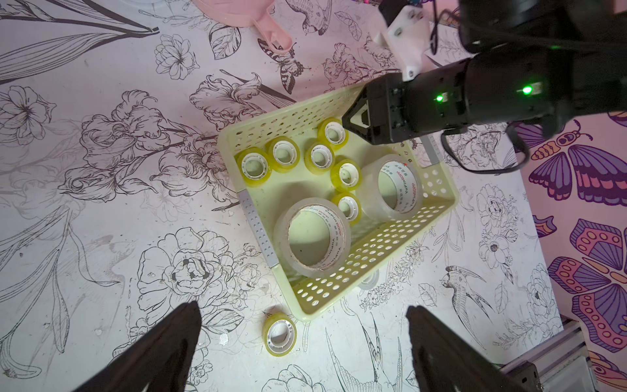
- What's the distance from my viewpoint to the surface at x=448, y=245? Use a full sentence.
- Looking through the camera, the surface at x=448, y=245 is about 41.8 centimetres away.
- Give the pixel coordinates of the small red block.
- I can't tell, because I don't see any small red block.
